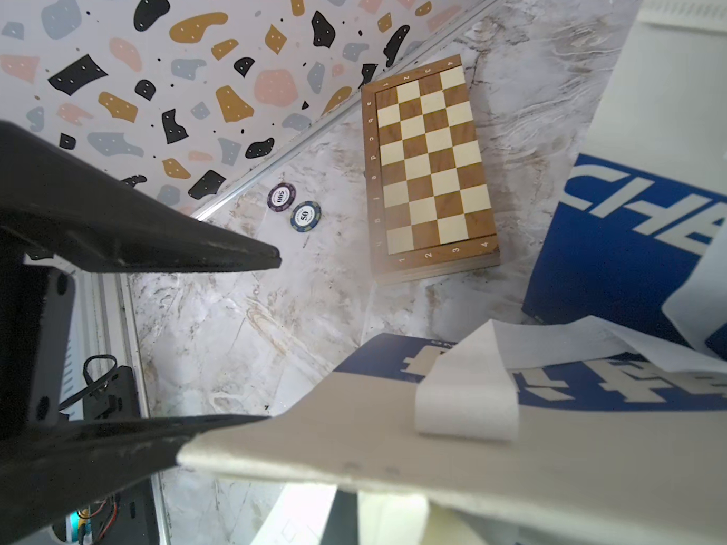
Work out how far point column 236, row 295 is from the camera's viewpoint.
[1] 42.7 cm [2] 26.4 cm
1
Which one is more in the foreground, point column 42, row 107 or point column 92, row 198?
[1] point column 42, row 107 [2] point column 92, row 198
2
Need to know how much deeper point column 111, row 319 is than point column 56, row 290.
[1] 36.1 cm [2] 62.5 cm
1
In the actual world, point column 275, row 199 is how far from point column 111, row 319?
[1] 72.1 cm [2] 27.3 cm [3] 44.4 cm
2
